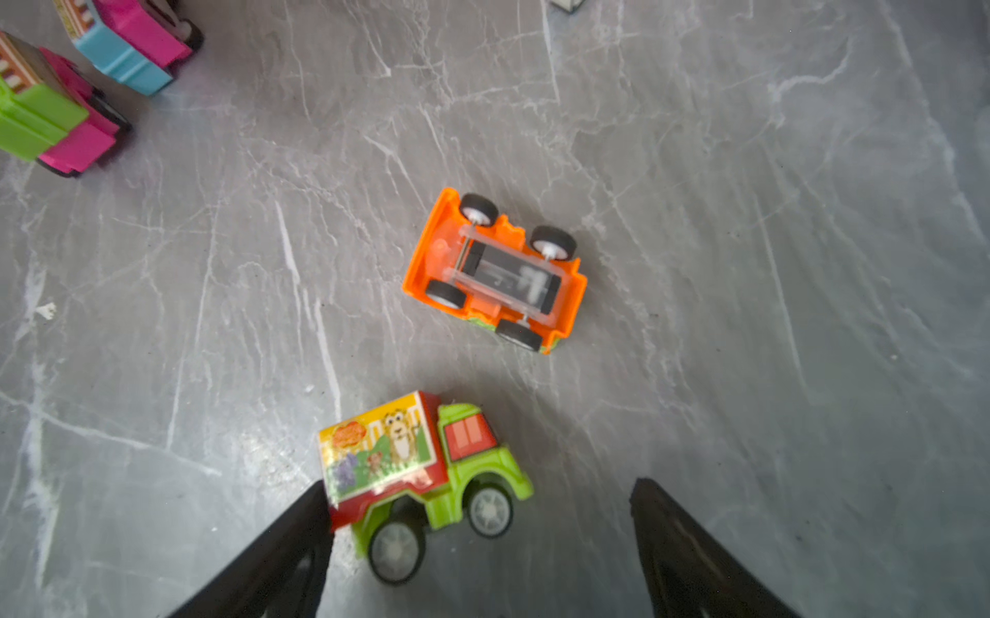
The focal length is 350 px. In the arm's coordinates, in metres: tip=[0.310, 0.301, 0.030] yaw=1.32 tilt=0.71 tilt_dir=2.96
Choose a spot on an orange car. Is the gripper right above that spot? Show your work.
Orange car: at (493, 273)
Spot straight below the gripper: (478, 496)
Offset right in the picture: about 0.005 m
Offset up in the picture: about 0.055 m
Picture right, in the arm's axes = (cos(yaw), sin(yaw)) = (cos(1.32), sin(1.32)) = (0.248, 0.969)
Picture up, in the arm's axes = (-sin(yaw), cos(yaw)) = (-0.969, 0.248)
Move = offset right * picture right + offset up * picture up = 0.005 * (0.248, 0.969) + 0.055 * (-0.969, 0.248) = (-0.052, 0.018) m
Goal = tip + move = (0.310, 0.301) + (-0.052, 0.018) = (0.258, 0.319) m
Length of the move = sqrt((-0.052)^2 + 0.018^2) = 0.055 m
Lined up (within 0.02 m)? 0.055 >= 0.02, so no
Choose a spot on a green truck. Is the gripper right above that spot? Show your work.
Green truck: at (423, 470)
Spot straight below the gripper: (478, 496)
Offset right in the picture: about -0.012 m
Offset up in the picture: about 0.008 m
Picture right, in the arm's axes = (cos(yaw), sin(yaw)) = (cos(1.32), sin(1.32)) = (0.248, 0.969)
Picture up, in the arm's axes = (-sin(yaw), cos(yaw)) = (-0.969, 0.248)
Move = offset right * picture right + offset up * picture up = -0.012 * (0.248, 0.969) + 0.008 * (-0.969, 0.248) = (-0.011, -0.010) m
Goal = tip + move = (0.310, 0.301) + (-0.011, -0.010) = (0.299, 0.291) m
Length of the move = sqrt((-0.011)^2 + (-0.010)^2) = 0.015 m
Lined up (within 0.02 m)? 0.015 < 0.02, so yes
